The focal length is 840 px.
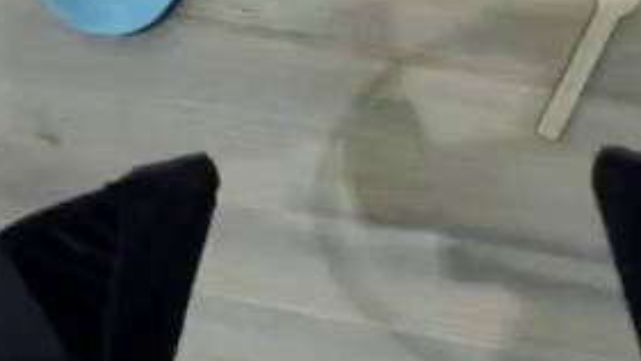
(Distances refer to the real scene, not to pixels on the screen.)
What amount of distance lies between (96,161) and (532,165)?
23.7cm

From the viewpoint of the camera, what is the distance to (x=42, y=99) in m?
0.469

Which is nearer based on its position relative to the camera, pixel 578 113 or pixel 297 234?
pixel 578 113

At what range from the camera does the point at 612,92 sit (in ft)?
1.412

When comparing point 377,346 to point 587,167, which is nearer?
point 587,167

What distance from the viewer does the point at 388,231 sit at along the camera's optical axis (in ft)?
1.498

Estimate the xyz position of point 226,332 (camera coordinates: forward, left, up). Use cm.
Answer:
(47.6, 5.0, -8.3)

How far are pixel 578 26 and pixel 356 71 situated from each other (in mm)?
120

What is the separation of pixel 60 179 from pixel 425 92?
0.206m

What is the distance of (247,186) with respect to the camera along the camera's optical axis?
462 millimetres

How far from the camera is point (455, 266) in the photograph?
455 millimetres

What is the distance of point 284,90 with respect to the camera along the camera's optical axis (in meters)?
0.452

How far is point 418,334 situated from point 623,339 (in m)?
0.112

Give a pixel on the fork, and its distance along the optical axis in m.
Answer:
[598, 39], 0.423 m

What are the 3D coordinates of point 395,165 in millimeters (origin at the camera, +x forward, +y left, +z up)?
(451, -41, 8)

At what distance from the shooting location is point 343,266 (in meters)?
0.462

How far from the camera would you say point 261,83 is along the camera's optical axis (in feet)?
1.486
